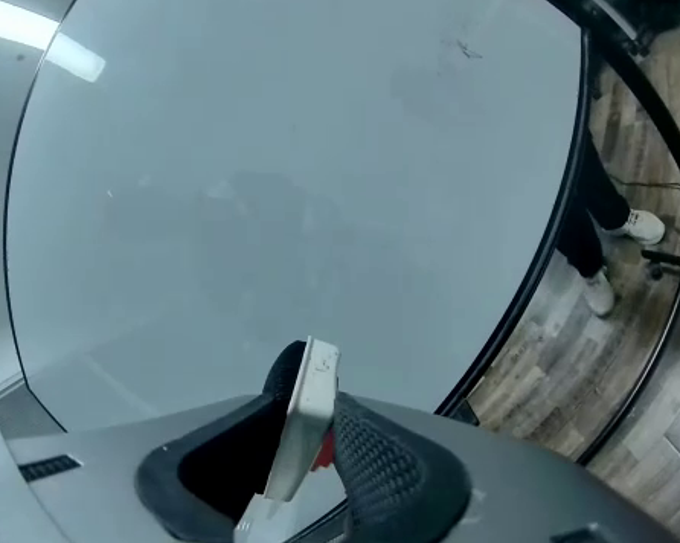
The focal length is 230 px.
Query: Which is farther away in this picture, the whiteboard at (275,131) or the thin white plastic-backed eraser at (304,414)?
Result: the whiteboard
Query: What is the direct line distance between the thin white plastic-backed eraser at (304,414) and the whiteboard at (275,131)?
Result: 183 millimeters
Query: What is the distance between the camera and the spot at (330,247)?
Result: 167 millimeters
Query: what depth is the spot at (435,285) at
Result: 171 millimeters
Query: What's the camera depth reading for the spot at (226,301)?
Result: 174 millimeters
Query: What's the distance to the spot at (310,266) from the camera position?
Result: 169 millimeters
